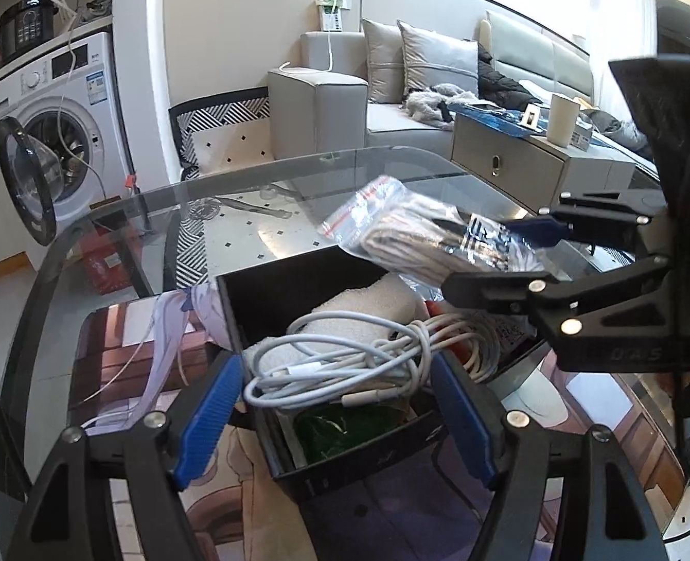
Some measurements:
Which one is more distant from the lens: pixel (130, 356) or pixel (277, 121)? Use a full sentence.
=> Of the pair pixel (130, 356) and pixel (277, 121), the one farther out is pixel (277, 121).
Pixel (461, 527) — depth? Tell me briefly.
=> The distance between the lens and pixel (461, 527) is 13.0 cm.
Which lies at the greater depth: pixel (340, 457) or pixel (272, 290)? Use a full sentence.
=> Depth comparison of pixel (340, 457) and pixel (272, 290): the farther is pixel (272, 290).
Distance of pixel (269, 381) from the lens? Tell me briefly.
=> Pixel (269, 381) has a depth from the camera of 11.4 cm.
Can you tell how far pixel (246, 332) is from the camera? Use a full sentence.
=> The distance from the camera to pixel (246, 332) comes out to 19.9 cm.
